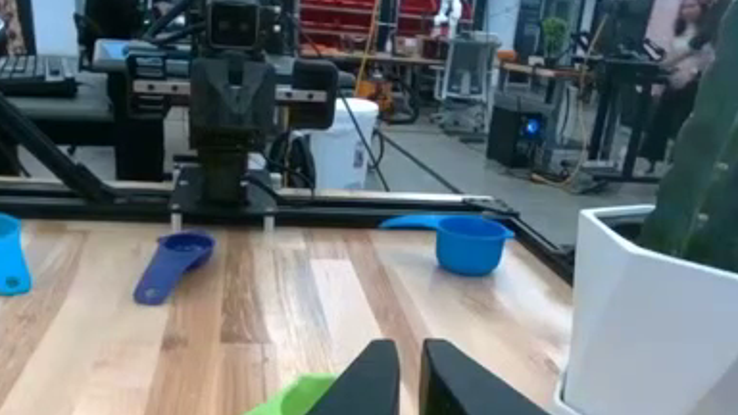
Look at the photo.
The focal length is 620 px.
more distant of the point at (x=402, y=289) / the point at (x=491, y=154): the point at (x=491, y=154)
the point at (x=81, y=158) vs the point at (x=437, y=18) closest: the point at (x=81, y=158)
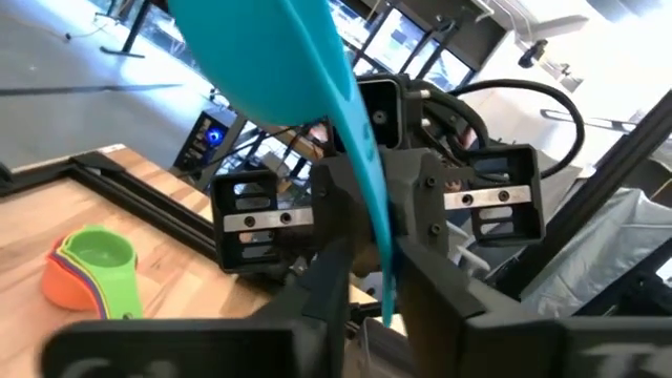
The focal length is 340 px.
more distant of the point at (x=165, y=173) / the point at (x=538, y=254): the point at (x=165, y=173)
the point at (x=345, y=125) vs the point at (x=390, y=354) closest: the point at (x=345, y=125)
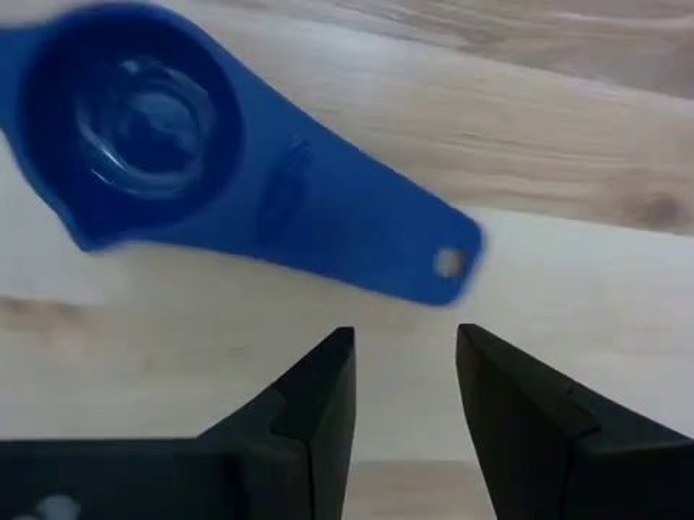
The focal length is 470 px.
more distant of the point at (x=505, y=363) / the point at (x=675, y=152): the point at (x=675, y=152)
